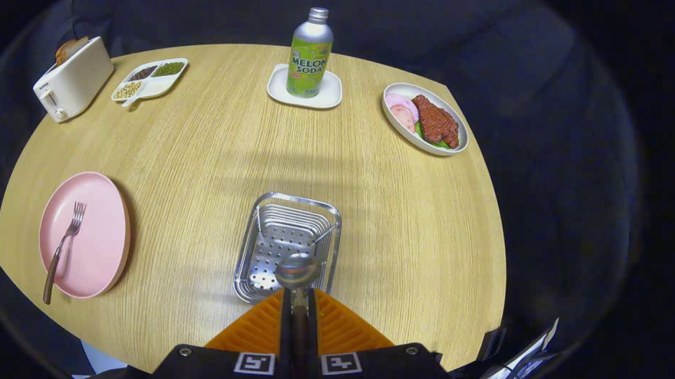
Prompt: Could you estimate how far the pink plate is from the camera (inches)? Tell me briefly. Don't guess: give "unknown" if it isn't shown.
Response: Around 7.2 inches.

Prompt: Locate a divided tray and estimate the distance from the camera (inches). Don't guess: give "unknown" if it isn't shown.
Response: <150, 79>, 12.6 inches

